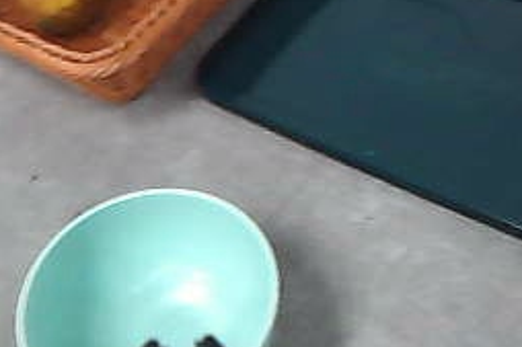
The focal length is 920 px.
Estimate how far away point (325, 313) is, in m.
0.452
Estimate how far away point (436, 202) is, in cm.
47.6
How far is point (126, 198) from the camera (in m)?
0.446
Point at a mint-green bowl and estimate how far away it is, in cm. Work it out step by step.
Location: (167, 263)
Edges: (26, 281), (270, 329)
Apparent size = √((270 - 26)² + (329 - 281)²) = 249 px
Actual size ≈ 11.4 cm
Depth = focal length × actual size / apparent size = 920 × 11.4 / 249 = 42.1 cm
